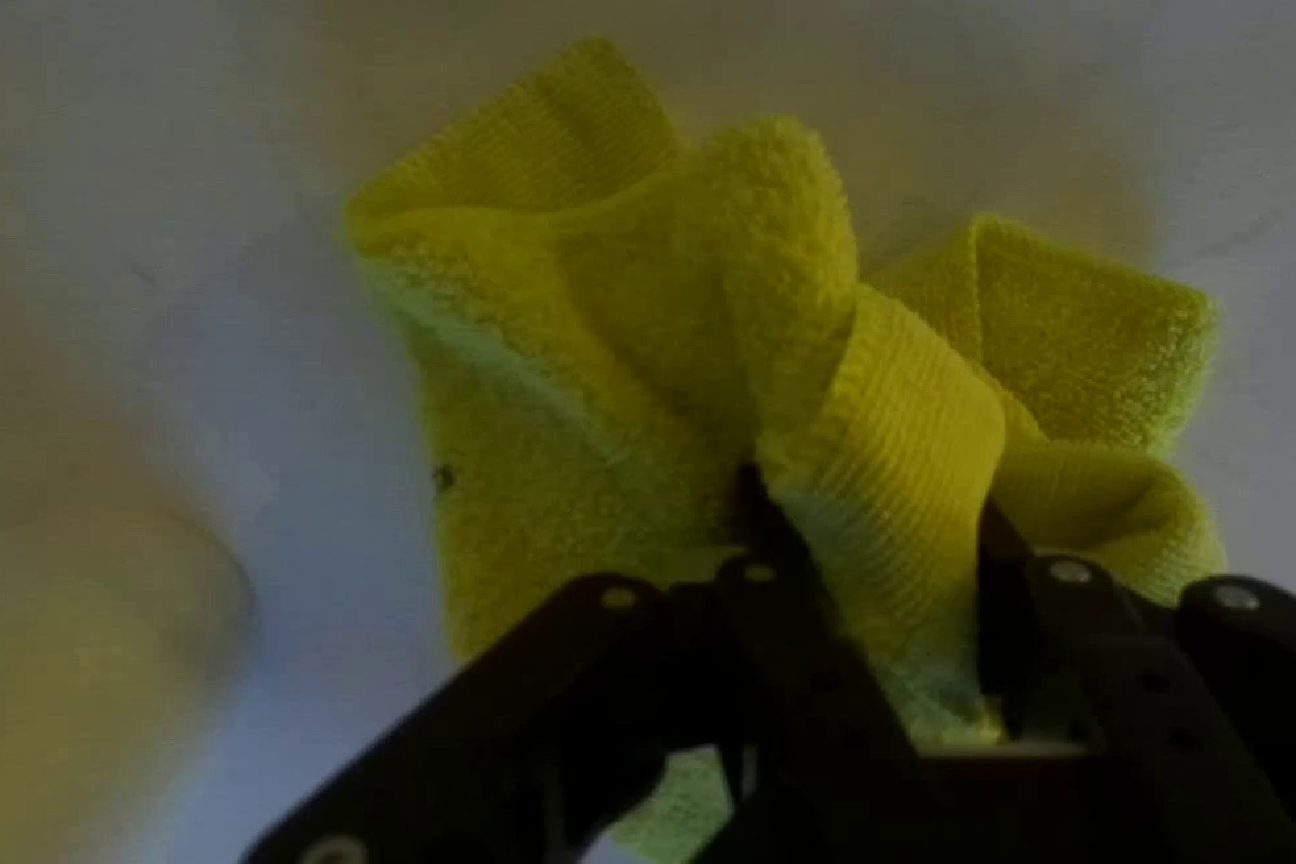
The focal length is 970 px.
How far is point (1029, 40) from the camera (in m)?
0.187
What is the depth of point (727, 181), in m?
0.147
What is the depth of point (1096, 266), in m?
0.185
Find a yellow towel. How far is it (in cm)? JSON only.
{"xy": [653, 335], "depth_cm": 16.1}
